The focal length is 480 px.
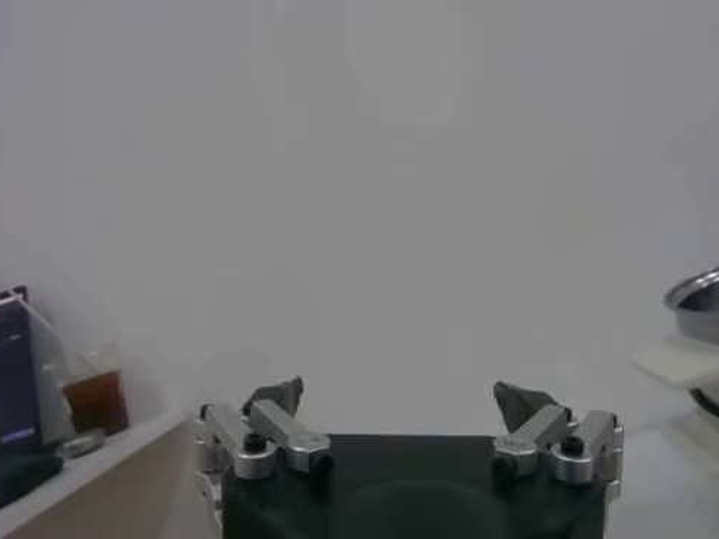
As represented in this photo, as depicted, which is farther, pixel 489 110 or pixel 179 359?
pixel 179 359

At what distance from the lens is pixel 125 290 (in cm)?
74.1

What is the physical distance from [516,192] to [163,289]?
1.727 ft

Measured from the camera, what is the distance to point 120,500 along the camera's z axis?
0.74 meters

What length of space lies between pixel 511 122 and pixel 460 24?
0.490 feet

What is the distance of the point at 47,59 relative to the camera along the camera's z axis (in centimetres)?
74.9

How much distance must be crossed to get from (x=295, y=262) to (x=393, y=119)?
241mm

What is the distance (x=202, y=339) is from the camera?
722 mm

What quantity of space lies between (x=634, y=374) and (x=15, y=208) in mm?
941

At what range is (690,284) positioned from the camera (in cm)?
39.4

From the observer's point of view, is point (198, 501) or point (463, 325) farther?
point (198, 501)

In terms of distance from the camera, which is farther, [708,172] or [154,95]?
[154,95]

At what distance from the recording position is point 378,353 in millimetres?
676

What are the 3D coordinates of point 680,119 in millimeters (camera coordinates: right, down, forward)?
(414, -194, 605)

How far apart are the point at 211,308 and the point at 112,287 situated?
16.3 centimetres

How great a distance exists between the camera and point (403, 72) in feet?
2.16

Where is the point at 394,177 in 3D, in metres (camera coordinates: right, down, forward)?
(0.049, -0.125, 0.665)

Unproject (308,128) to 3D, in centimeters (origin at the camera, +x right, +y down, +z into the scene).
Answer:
(-7.1, -19.8, 68.3)

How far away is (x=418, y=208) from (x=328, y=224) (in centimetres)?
12.7

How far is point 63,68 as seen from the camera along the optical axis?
2.445 feet

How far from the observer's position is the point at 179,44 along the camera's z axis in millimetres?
712
